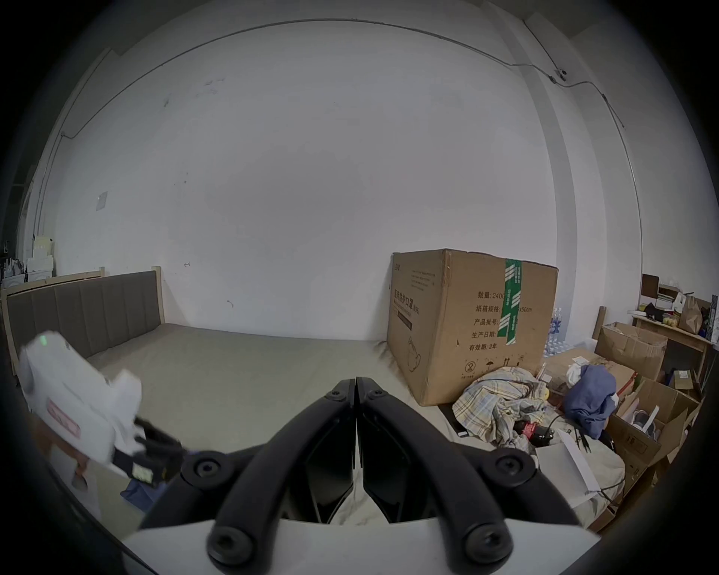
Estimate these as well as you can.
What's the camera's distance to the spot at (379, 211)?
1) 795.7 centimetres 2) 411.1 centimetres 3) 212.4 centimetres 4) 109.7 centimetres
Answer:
4) 109.7 centimetres
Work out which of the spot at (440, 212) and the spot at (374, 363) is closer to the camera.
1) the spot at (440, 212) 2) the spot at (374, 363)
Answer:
2) the spot at (374, 363)
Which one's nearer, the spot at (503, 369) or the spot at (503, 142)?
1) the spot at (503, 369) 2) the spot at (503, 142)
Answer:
1) the spot at (503, 369)
